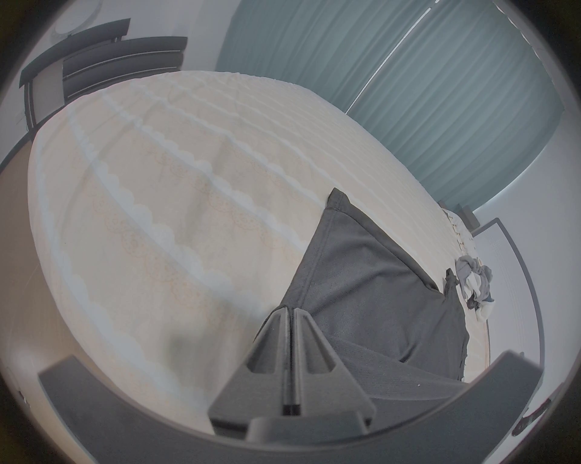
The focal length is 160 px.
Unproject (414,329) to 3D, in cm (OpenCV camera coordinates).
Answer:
(17.1, 13.3, 16.0)

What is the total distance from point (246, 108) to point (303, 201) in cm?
26.6

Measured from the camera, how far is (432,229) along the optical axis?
0.487 m

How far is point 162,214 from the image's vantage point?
108 millimetres

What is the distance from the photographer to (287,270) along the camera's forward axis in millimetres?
139

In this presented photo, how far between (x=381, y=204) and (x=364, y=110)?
4.628ft

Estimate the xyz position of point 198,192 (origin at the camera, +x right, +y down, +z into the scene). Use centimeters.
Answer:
(-8.5, -3.7, 13.3)

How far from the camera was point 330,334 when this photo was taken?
0.378ft

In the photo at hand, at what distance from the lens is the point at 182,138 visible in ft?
0.512

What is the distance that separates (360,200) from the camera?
0.273 metres

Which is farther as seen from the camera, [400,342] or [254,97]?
[254,97]

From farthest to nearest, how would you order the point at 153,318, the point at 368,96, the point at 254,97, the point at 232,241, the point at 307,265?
1. the point at 368,96
2. the point at 254,97
3. the point at 307,265
4. the point at 232,241
5. the point at 153,318

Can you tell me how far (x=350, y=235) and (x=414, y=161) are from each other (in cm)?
165.8

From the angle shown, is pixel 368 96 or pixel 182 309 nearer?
pixel 182 309

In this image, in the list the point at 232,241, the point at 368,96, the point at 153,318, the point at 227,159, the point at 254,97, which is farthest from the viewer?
the point at 368,96

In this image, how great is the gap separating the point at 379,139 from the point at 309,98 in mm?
923

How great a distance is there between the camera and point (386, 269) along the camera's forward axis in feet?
0.632

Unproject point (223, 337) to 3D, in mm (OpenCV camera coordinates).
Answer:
(-45, 72, 90)

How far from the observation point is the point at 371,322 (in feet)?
0.454

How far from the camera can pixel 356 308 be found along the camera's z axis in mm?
141

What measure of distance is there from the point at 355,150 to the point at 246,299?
527 millimetres

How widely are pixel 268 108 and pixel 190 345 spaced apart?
46.0cm

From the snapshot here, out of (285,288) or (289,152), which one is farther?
(289,152)
